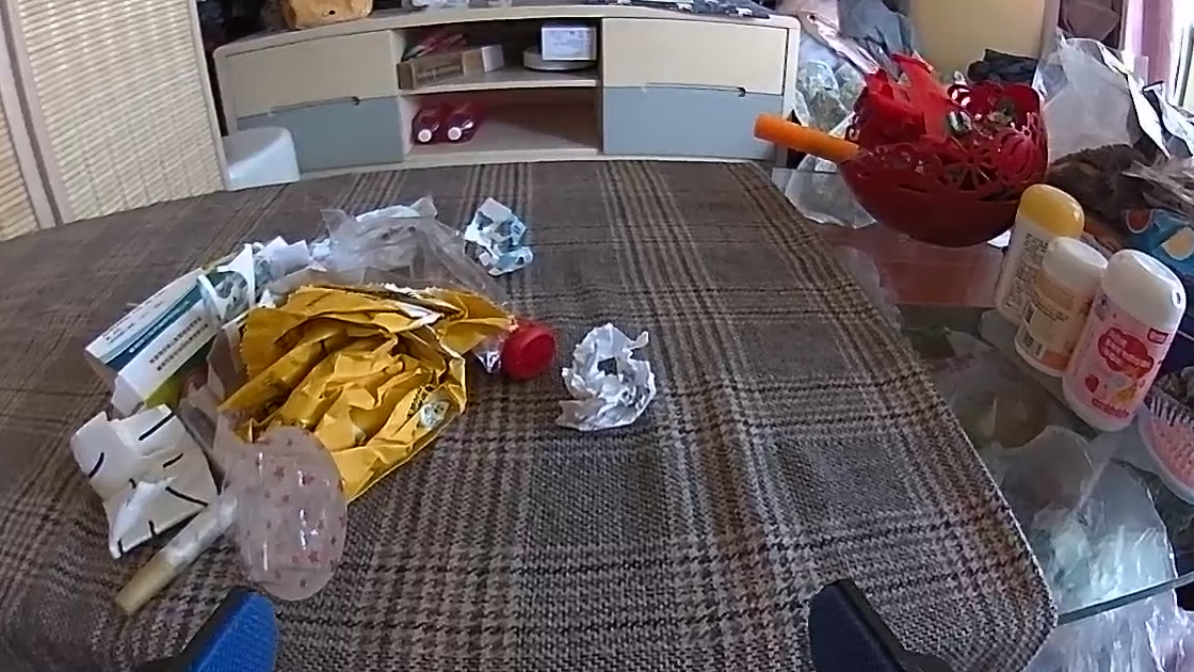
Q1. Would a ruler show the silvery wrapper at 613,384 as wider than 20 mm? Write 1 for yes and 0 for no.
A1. 1

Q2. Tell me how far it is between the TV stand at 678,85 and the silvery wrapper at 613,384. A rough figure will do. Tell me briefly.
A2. Straight-line distance, the TV stand at 678,85 to the silvery wrapper at 613,384: 1407 mm.

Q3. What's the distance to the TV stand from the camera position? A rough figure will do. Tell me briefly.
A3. The TV stand lies at roughly 1439 mm from the camera.

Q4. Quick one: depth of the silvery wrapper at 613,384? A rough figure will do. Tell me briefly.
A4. From the lens, the silvery wrapper at 613,384 is about 310 mm away.

